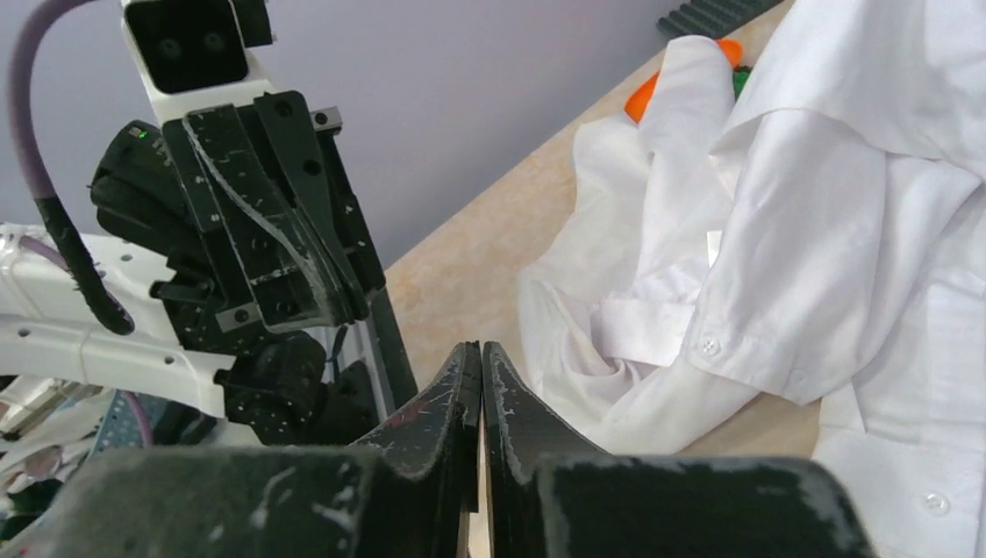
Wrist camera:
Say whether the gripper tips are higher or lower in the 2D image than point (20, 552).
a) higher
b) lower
a)
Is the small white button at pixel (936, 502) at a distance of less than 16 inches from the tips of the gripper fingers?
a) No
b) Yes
b)
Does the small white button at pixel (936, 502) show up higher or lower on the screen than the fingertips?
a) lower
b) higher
a)
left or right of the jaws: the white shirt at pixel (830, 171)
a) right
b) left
a)
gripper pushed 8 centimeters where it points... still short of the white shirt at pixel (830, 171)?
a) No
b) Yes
b)
